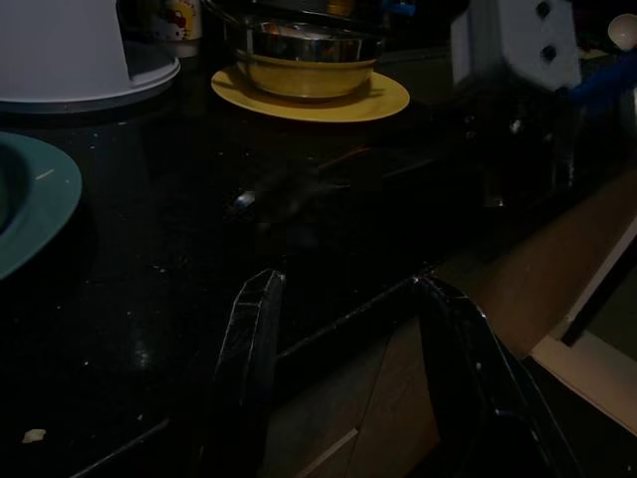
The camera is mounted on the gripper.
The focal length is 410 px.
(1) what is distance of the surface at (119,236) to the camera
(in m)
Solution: 0.233 m.
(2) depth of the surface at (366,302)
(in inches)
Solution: 8.4 in.
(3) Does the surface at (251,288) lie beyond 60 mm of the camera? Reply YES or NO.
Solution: YES.
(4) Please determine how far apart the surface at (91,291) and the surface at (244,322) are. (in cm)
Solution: 15.4 cm.
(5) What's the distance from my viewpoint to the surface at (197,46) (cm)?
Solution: 55.9 cm.
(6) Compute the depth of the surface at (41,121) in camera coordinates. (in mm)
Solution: 353 mm.
